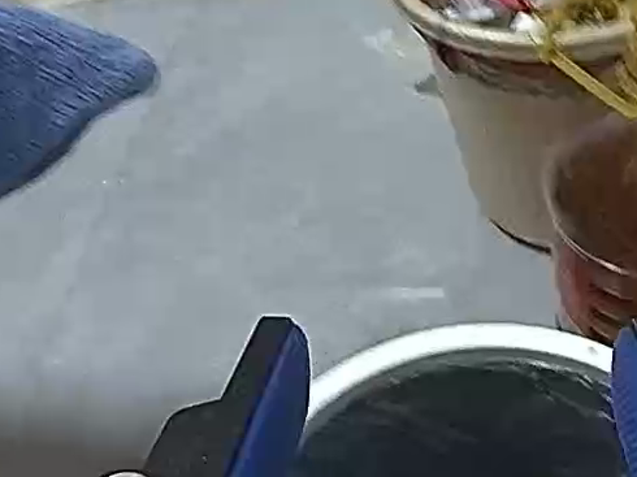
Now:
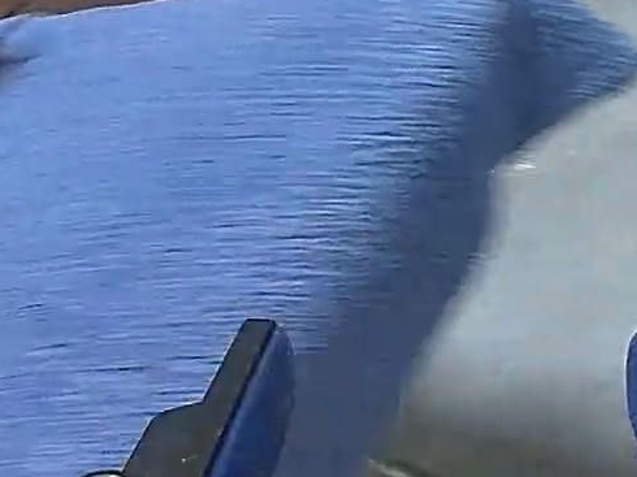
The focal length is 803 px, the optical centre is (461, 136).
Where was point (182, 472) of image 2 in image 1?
on the gripper
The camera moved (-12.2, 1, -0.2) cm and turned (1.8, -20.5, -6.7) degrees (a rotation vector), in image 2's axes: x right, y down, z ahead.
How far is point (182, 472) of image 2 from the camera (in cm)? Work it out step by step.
Match in image 1: it moves with the camera, so can't triangulate
Depth ≈ 8.0 cm
